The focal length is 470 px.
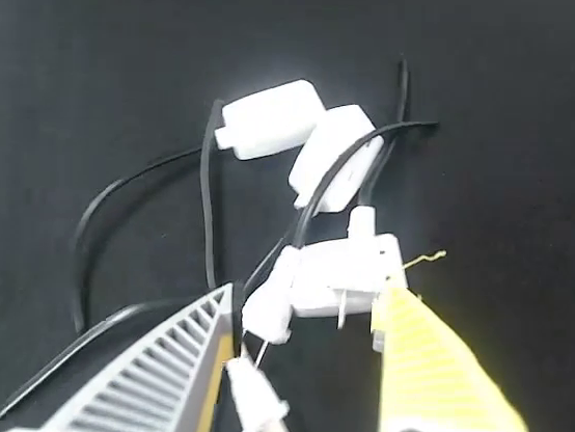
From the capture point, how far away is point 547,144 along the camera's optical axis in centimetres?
26.3

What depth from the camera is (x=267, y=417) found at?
18.3 centimetres

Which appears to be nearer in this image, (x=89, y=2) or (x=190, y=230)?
(x=190, y=230)

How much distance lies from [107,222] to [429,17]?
0.227 meters

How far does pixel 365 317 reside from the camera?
21.8 cm

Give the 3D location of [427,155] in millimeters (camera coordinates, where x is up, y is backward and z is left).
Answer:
(32, -256, -74)

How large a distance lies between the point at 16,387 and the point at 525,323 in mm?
226

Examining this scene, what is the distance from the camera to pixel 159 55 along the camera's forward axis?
274mm

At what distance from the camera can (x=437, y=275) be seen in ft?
0.749

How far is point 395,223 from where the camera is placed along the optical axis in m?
0.238

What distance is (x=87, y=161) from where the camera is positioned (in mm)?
242

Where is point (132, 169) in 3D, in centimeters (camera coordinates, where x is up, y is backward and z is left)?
(2.4, -24.1, 8.1)

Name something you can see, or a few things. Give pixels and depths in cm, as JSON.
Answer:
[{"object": "loose plug", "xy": [269, 305], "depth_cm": 19.9}, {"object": "white socket block", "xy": [349, 274], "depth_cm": 19.9}]

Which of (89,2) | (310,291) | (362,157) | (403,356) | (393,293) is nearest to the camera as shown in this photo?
(403,356)

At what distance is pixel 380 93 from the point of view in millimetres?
271

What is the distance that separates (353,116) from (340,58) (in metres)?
0.066

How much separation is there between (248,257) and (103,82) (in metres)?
0.134

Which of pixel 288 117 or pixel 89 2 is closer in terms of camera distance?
pixel 288 117
